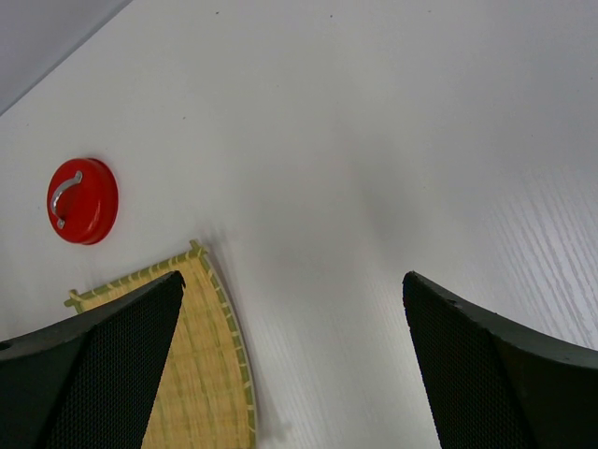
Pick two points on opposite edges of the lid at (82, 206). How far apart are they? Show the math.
Real size ≈ 10.5 cm
Opposite edges: (82, 158), (82, 244)
Apparent size = 244 − 158 = 86 px
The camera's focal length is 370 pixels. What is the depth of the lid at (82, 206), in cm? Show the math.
Distance = focal length × real size / apparent size = 370 × 10.5 / 86 = 45.2 cm
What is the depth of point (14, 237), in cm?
53.1
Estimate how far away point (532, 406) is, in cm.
6.8
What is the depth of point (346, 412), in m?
0.320
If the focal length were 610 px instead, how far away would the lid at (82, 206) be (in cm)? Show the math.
Distance = focal length × real size / apparent size = 610 × 10.5 / 86 = 74.5 cm
